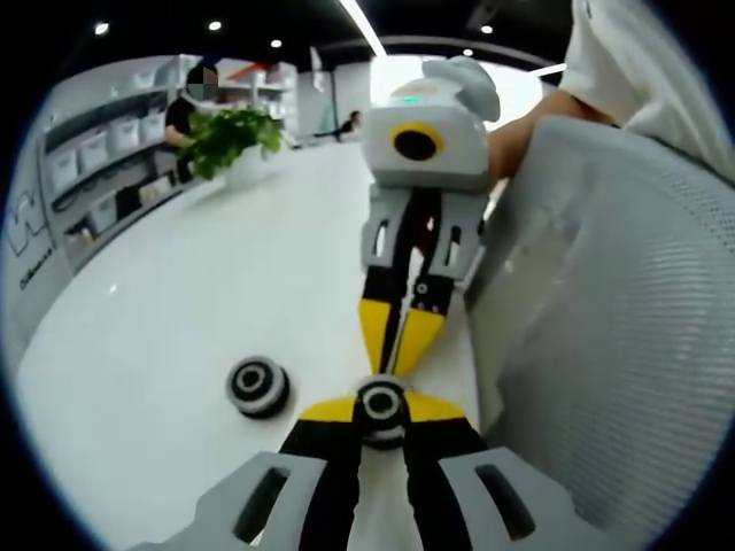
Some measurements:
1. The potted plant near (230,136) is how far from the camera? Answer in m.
about 0.520 meters
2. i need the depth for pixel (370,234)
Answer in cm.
about 16.0 centimeters
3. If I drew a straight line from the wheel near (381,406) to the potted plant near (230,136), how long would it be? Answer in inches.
about 30.0 inches
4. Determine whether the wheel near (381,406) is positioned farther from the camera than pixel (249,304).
nope
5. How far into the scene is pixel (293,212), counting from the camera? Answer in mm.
about 408 millimeters
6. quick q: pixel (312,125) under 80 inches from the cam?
nope
